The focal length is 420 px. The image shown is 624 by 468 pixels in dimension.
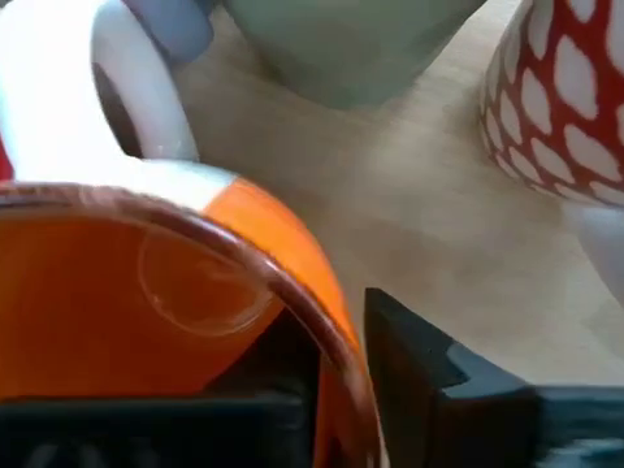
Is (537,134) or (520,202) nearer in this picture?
(537,134)

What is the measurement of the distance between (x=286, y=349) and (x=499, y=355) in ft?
0.402

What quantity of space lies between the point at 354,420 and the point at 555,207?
132 millimetres

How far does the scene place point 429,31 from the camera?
0.097 m

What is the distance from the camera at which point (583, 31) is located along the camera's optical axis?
76mm

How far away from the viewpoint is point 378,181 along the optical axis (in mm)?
165

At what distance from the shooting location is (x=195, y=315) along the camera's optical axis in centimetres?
13.7

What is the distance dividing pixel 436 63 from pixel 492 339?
10.9cm

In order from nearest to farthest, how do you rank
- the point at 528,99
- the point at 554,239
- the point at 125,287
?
1. the point at 528,99
2. the point at 125,287
3. the point at 554,239

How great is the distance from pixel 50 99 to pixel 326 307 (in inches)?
2.44

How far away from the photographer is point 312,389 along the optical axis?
0.213 ft

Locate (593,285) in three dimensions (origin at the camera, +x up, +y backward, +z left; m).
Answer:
(-0.019, -0.160, -0.106)

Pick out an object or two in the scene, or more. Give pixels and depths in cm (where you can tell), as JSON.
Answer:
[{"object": "white handle", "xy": [128, 90]}, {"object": "orange mug", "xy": [115, 324], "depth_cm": 12.2}]

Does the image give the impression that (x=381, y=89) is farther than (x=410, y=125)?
No

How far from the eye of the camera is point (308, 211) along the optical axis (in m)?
0.167

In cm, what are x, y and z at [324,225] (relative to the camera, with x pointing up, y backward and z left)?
(0.3, -16.7, -0.5)

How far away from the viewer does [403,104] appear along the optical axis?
6.45 inches

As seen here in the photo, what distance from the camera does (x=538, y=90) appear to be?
0.096 metres
